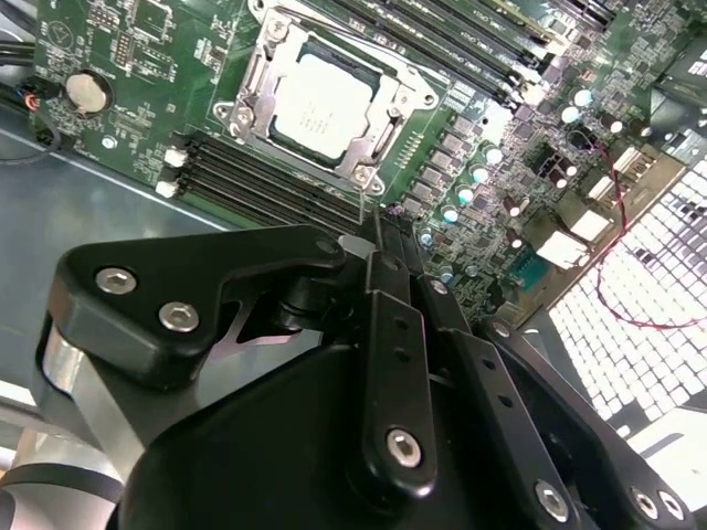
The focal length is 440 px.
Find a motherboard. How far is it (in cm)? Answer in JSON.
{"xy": [482, 120], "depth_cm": 22.9}
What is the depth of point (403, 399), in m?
0.073
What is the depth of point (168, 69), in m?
0.223
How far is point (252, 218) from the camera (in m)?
0.269
